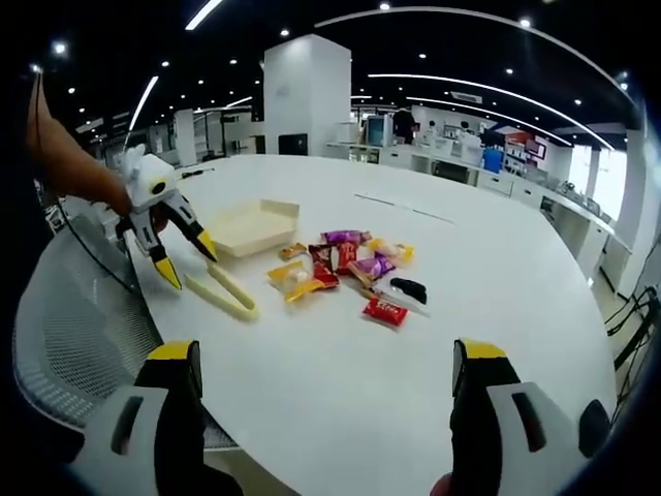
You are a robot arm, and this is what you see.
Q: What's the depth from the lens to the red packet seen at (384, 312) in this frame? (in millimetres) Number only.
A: 234
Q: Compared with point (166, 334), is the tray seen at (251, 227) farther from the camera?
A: yes
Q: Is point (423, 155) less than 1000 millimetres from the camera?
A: no
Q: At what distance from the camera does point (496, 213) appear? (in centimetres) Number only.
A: 57.1
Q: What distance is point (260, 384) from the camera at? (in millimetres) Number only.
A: 165
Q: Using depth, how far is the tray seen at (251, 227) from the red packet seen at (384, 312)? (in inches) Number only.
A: 12.3
